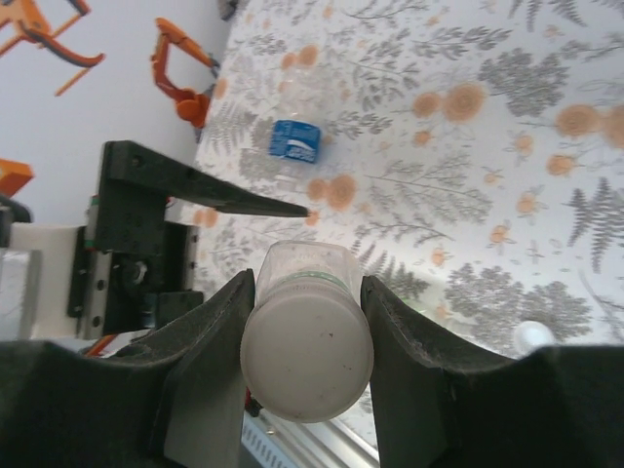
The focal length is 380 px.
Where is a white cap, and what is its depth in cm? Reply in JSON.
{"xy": [307, 366], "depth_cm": 11.0}
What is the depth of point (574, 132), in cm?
32.7
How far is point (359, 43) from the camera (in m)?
0.498
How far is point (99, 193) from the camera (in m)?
0.203
